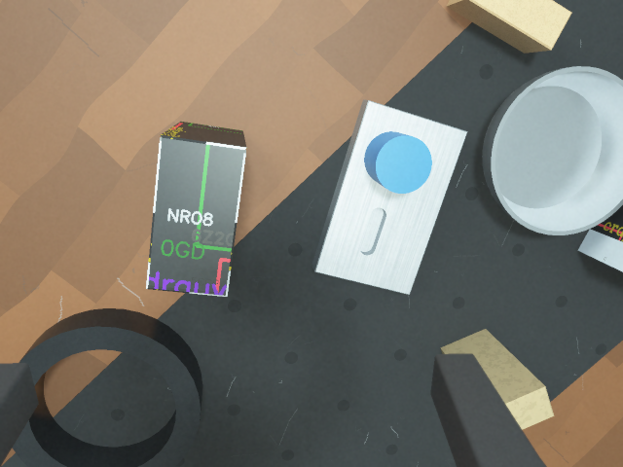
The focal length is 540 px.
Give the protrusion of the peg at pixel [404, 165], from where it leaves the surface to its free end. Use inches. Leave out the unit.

1

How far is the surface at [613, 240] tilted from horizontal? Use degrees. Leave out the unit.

90

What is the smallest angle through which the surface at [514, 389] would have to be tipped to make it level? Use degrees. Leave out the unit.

90

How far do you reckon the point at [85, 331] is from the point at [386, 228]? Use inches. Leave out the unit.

7

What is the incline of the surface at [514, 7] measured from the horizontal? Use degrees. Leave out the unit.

0

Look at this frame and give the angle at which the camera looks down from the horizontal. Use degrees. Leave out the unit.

73

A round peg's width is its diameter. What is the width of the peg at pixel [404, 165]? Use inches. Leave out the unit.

1

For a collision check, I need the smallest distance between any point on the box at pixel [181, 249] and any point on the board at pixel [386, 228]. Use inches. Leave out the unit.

2

